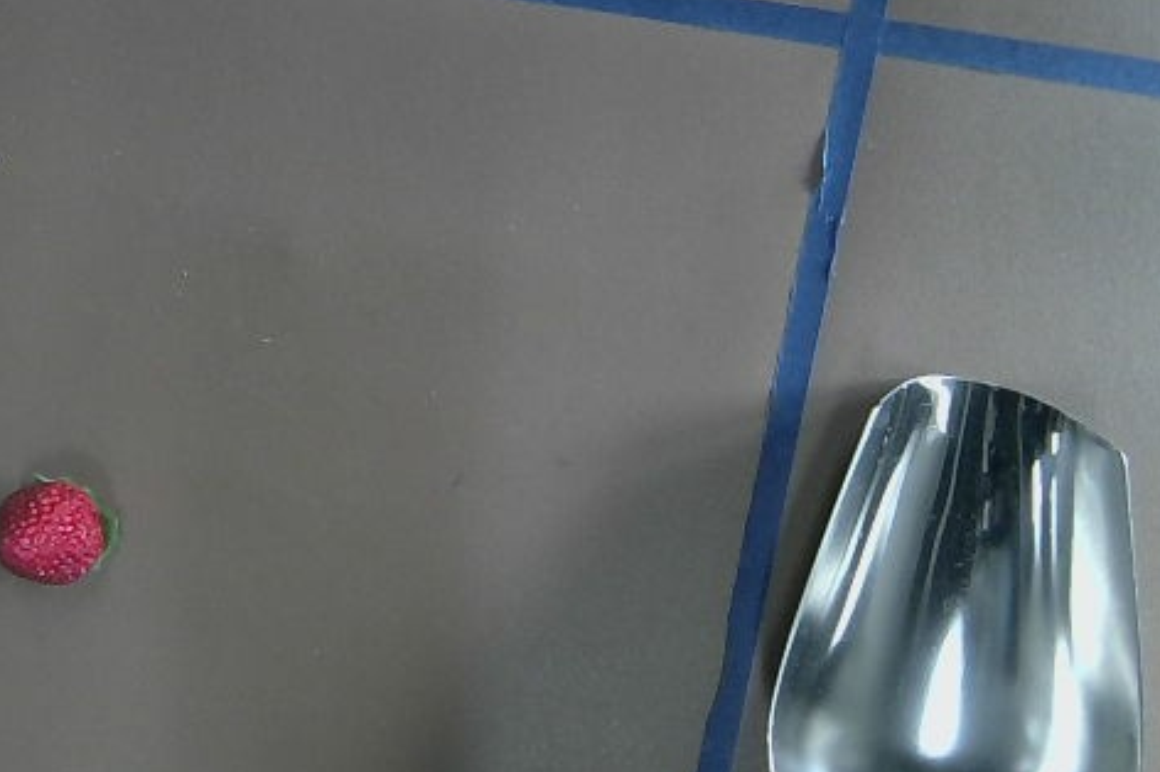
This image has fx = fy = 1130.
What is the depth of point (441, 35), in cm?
33.6
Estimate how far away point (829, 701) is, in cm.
32.0
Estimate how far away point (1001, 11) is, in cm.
32.2
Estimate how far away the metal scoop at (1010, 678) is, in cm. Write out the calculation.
Physical size ≈ 9.8 cm
Edges: (780, 678), (1139, 678)
Size in pixels = 1139 - 780 = 359 px
Distance from the camera = focal length × physical size / size in pixels = 1130 × 9.8 / 359 = 30.8 cm
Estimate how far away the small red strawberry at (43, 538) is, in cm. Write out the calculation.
Physical size ≈ 3.1 cm
Edges: (11, 571), (89, 493)
Size in pixels = √((89 - 11)² + (571 - 493)²) = 110 px
Distance from the camera = focal length × physical size / size in pixels = 1130 × 3.1 / 110 = 31.8 cm
